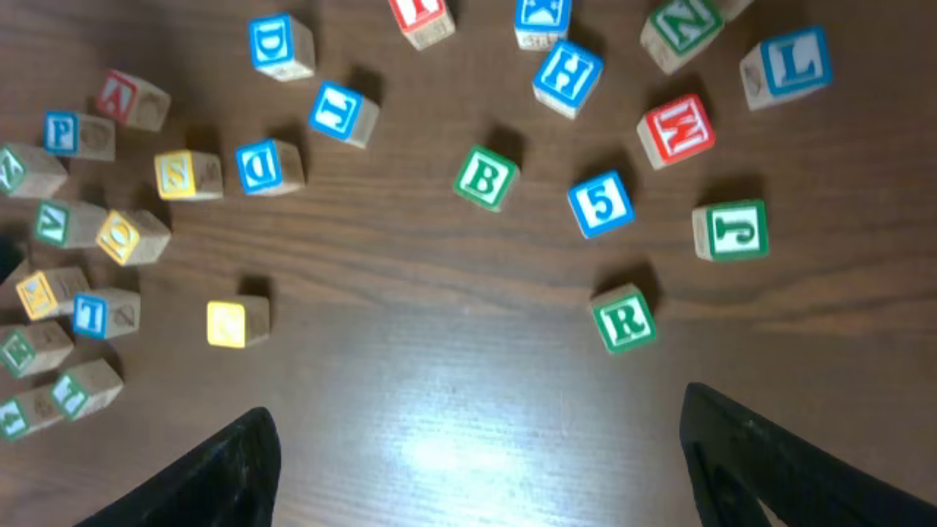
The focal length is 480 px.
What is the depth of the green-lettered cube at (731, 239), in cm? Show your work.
Physical span ≈ 3.1 cm
Edge pixels: (727, 204), (734, 259)
Span in pixels = sqrt((734 - 727)^2 + (259 - 204)^2) = 55 px
Depth = focal length * physical span / span in pixels = 480 * 3.1 / 55 = 27.1 cm
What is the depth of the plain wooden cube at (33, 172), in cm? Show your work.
Physical span ≈ 3.9 cm
Edge pixels: (33, 147), (33, 196)
Span in pixels = 196 - 147 = 49 px
Depth = focal length * physical span / span in pixels = 480 * 3.9 / 49 = 38.2 cm
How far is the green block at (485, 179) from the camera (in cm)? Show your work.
Physical span ≈ 3.1 cm
Edge pixels: (474, 203), (498, 156)
Span in pixels = sqrt((498 - 474)^2 + (203 - 156)^2) = 53 px
Depth = focal length * physical span / span in pixels = 480 * 3.1 / 53 = 28.1 cm
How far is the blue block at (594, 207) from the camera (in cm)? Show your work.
Physical span ≈ 3.2 cm
Edge pixels: (575, 216), (627, 193)
Span in pixels = sqrt((627 - 575)^2 + (216 - 193)^2) = 57 px
Depth = focal length * physical span / span in pixels = 480 * 3.2 / 57 = 26.9 cm
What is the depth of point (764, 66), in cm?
25.1
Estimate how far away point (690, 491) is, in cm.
30.7
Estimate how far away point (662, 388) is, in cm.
30.5
